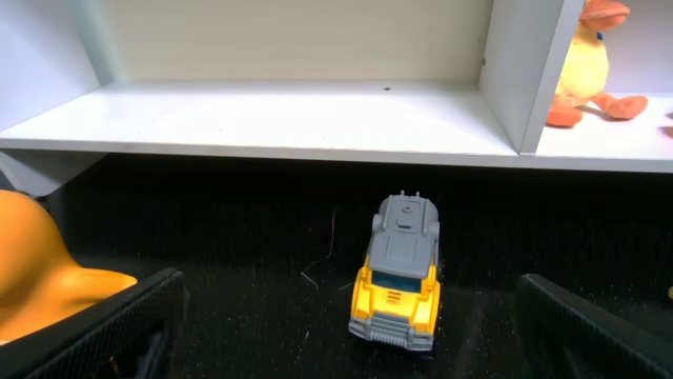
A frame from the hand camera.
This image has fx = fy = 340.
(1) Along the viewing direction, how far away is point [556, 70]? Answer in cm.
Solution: Roughly 24.4 cm
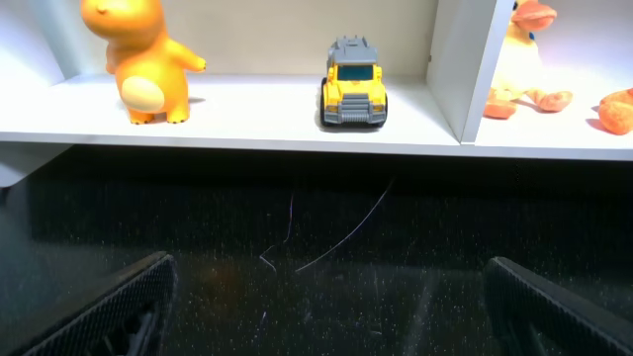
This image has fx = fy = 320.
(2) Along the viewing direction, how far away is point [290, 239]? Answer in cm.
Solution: Roughly 32.6 cm
